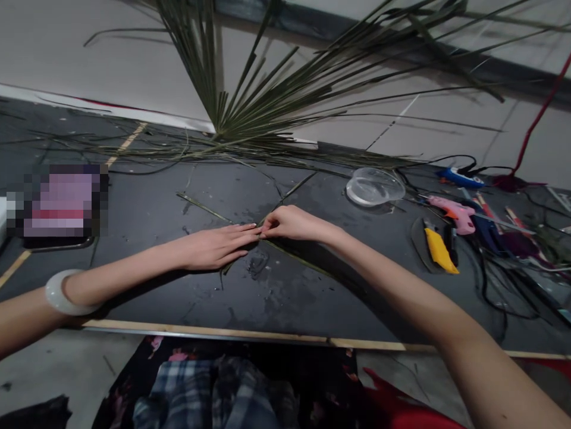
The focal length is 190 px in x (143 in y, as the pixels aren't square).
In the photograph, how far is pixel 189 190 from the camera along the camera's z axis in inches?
13.46

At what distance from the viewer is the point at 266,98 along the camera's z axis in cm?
39.1

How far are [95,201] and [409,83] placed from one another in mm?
696

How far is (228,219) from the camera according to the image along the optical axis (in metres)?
0.33

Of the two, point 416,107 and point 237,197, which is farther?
point 416,107

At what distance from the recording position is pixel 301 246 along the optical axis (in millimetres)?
343

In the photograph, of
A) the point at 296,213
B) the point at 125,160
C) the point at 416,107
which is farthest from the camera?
the point at 416,107

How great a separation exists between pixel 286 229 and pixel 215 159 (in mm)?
285

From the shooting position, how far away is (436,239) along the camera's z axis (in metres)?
0.46

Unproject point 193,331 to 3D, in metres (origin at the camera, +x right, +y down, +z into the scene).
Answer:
(-0.118, 0.198, 0.220)

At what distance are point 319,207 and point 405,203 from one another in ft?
0.81

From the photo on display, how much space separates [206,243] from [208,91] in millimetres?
398

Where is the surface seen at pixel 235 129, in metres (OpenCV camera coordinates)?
(-0.118, -0.261, 0.430)

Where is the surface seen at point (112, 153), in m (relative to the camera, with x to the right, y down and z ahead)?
(-0.358, -0.167, 0.335)

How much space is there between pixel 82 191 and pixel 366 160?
2.130 feet

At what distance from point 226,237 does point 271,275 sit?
10.7 centimetres

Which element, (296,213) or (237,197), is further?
(237,197)

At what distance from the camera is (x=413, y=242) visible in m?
0.45

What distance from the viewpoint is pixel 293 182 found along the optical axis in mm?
439

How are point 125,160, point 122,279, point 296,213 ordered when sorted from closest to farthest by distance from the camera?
point 122,279 < point 296,213 < point 125,160

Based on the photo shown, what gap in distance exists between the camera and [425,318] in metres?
0.24

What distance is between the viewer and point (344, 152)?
0.57 metres
